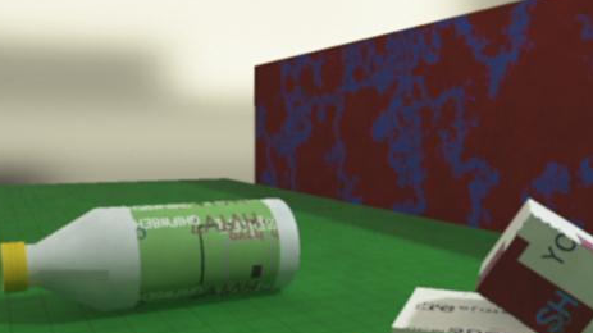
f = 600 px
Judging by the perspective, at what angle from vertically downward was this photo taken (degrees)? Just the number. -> 87
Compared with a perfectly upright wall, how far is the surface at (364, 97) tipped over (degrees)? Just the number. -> 0
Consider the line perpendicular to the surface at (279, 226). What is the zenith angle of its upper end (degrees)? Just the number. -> 57
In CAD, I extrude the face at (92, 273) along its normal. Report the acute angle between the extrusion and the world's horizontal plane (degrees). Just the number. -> 4
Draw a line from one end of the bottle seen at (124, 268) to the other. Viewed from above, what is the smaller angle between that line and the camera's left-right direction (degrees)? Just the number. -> 29
